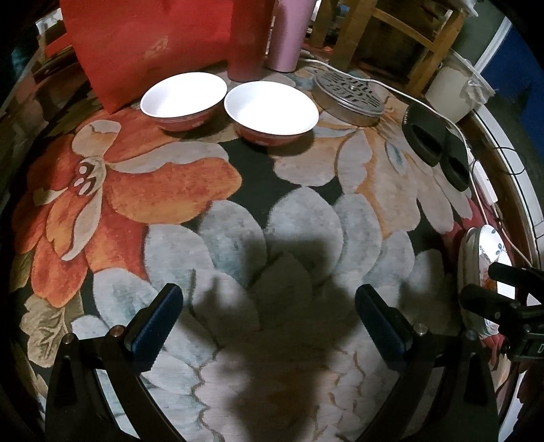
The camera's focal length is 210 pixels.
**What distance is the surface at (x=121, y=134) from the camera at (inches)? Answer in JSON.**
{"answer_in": 8.6}

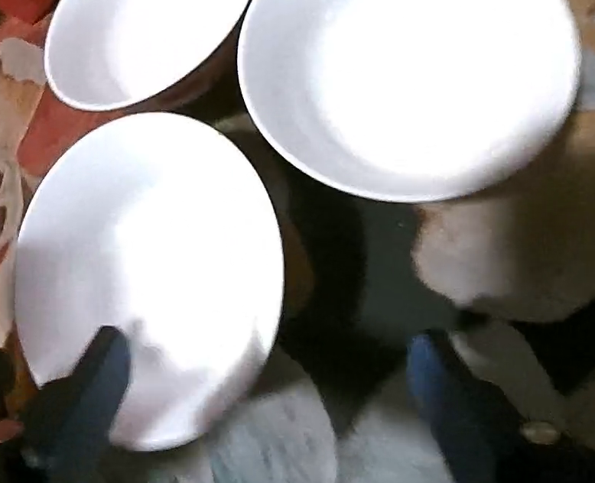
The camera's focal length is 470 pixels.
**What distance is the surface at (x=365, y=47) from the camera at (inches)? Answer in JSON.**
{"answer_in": 6.6}

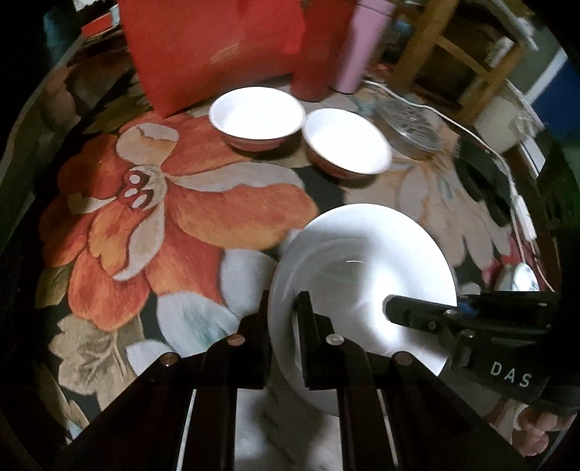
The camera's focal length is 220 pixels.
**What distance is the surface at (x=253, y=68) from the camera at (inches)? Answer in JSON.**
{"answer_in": 10.1}

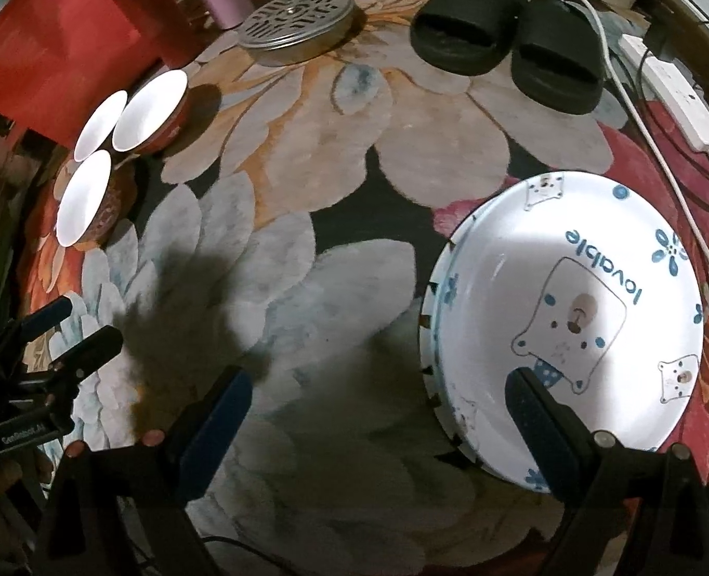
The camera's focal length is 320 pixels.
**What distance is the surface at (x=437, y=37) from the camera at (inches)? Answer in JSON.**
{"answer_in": 9.3}

